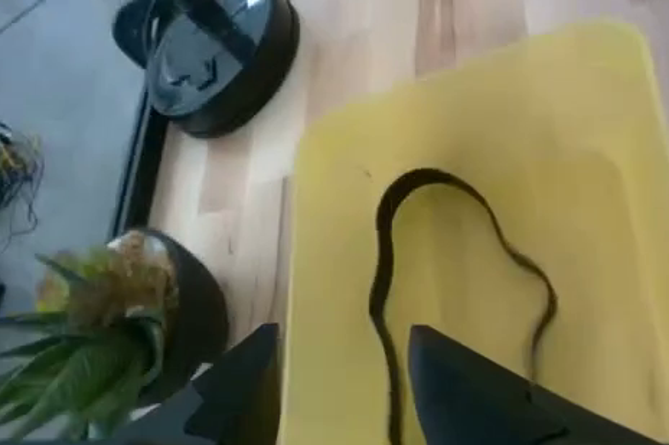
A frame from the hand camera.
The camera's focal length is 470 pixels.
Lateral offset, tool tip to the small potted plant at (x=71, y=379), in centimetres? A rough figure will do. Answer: Left by 11 centimetres.
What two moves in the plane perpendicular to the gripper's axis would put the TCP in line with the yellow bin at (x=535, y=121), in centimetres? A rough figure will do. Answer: Right by 9 centimetres; up by 4 centimetres.
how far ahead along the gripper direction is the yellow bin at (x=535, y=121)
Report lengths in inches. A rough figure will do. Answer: 4 inches.
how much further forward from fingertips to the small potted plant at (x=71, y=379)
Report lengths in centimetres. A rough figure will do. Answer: 7 centimetres.
